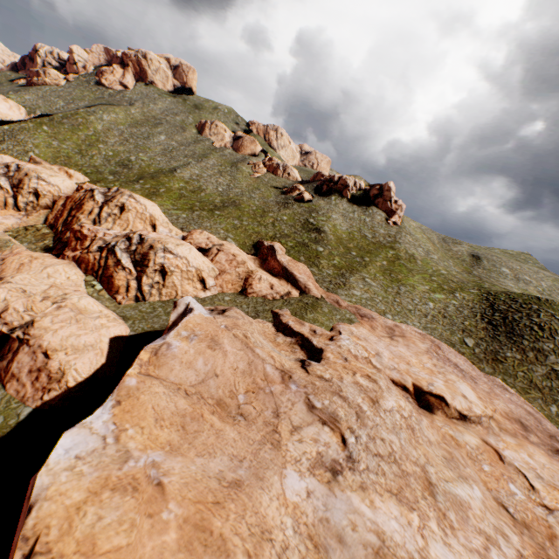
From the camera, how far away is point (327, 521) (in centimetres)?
1208

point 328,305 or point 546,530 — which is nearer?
point 546,530

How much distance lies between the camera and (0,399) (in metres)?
20.4

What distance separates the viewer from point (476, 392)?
26.0 m

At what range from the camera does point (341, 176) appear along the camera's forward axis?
7425 cm

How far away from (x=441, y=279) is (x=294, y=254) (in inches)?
1056

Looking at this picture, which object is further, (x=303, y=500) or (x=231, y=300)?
(x=231, y=300)

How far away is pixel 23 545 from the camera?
27.7 ft

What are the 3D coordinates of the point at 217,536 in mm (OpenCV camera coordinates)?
(-2180, 8980, 9758)

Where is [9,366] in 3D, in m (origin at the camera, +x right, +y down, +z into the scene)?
(-21.28, 6.84, 22.00)

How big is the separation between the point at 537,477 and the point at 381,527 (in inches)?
600

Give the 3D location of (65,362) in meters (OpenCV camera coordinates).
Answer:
(-16.70, 6.43, 21.77)

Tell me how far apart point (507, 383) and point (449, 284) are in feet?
70.6

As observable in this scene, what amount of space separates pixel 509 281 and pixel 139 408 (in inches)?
2953

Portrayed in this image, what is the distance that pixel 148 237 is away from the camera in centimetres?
3512

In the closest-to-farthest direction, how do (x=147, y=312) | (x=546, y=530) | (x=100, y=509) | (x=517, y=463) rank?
1. (x=100, y=509)
2. (x=546, y=530)
3. (x=517, y=463)
4. (x=147, y=312)

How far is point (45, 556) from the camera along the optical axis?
322 inches

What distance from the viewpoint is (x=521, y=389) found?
30.4 m

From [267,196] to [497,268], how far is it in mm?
58662

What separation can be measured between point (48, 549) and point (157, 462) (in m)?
4.13

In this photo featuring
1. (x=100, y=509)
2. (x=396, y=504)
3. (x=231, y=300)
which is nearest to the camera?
(x=100, y=509)

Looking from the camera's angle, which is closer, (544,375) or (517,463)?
(517,463)

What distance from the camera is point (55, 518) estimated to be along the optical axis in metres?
9.29
